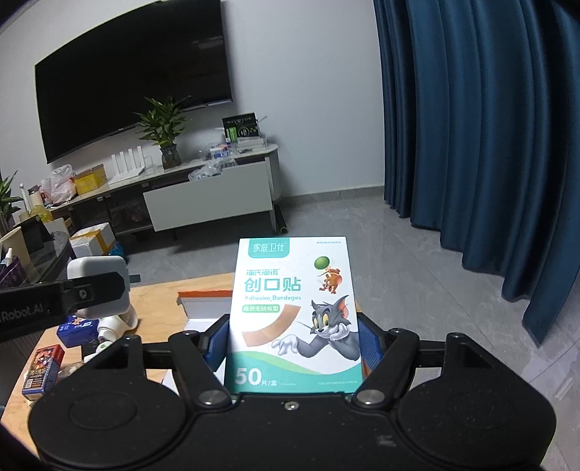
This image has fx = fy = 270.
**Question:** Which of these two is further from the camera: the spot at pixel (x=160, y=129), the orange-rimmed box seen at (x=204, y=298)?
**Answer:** I think the spot at pixel (x=160, y=129).

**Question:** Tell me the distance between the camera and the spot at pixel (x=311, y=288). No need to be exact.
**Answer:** That's 14 cm.

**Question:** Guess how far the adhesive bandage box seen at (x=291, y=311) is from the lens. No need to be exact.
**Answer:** I'd say 13 cm.

